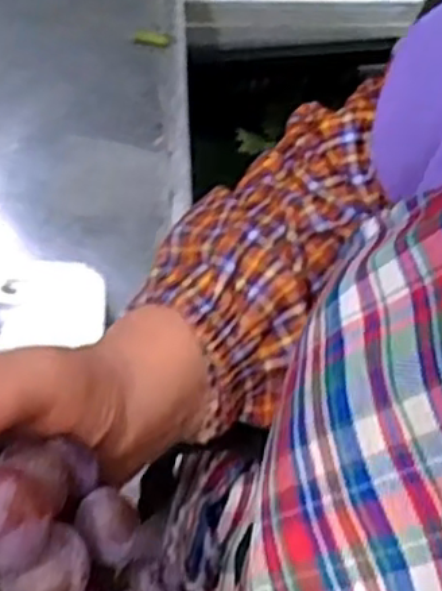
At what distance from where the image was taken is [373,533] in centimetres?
25.2

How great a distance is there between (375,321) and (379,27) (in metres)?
0.686

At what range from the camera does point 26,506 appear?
0.227 metres

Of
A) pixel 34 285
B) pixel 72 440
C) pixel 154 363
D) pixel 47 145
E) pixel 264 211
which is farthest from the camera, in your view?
pixel 47 145

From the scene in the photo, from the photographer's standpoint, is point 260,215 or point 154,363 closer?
point 154,363

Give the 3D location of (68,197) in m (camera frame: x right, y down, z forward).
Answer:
(-0.105, -0.067, 0.562)

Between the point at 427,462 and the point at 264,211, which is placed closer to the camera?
the point at 427,462

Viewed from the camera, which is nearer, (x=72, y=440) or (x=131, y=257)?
(x=72, y=440)

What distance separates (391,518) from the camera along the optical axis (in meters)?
0.248

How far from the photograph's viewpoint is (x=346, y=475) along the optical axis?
0.256 metres

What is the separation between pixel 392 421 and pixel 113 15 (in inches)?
18.08

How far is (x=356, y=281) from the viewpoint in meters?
0.273

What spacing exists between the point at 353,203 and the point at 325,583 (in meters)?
0.178

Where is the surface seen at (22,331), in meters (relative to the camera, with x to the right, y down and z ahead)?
(-0.121, 0.021, 0.502)

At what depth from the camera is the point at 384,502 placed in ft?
0.817

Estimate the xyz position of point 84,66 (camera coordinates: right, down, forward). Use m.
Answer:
(-0.100, -0.169, 0.596)

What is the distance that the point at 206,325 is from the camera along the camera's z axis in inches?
13.44

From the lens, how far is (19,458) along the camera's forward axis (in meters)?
0.253

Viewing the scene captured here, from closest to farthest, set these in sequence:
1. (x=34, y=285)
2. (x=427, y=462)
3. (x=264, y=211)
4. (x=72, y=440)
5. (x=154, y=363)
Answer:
(x=427, y=462)
(x=72, y=440)
(x=154, y=363)
(x=264, y=211)
(x=34, y=285)

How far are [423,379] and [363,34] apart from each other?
2.321 ft

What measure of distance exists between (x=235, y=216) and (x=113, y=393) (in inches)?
4.16

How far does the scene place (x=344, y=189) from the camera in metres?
0.386

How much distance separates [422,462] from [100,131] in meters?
0.398
